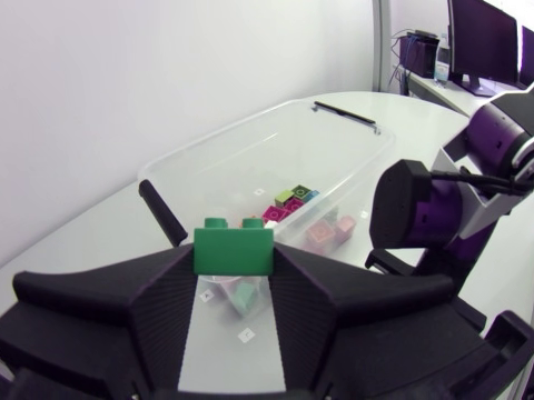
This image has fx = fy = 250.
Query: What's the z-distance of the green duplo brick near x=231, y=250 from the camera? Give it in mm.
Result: Somewhere near 94 mm.
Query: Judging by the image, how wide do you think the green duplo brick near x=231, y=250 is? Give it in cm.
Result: Something like 1.8 cm.
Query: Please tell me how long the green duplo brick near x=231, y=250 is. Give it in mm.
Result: About 30 mm.
